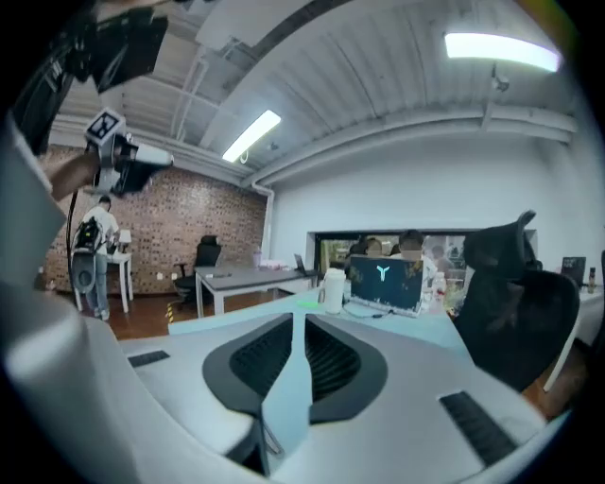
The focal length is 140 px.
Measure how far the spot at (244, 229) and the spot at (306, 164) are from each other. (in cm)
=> My estimate is 179.5 centimetres.
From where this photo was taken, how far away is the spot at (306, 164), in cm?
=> Roughly 206.0 centimetres.
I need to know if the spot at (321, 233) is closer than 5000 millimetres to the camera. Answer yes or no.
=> yes
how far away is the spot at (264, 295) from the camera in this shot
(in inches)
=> It's 104.5 inches away.
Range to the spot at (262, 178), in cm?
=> It's 271.4 centimetres away.
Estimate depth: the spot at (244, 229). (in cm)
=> Maybe 286.3 centimetres.
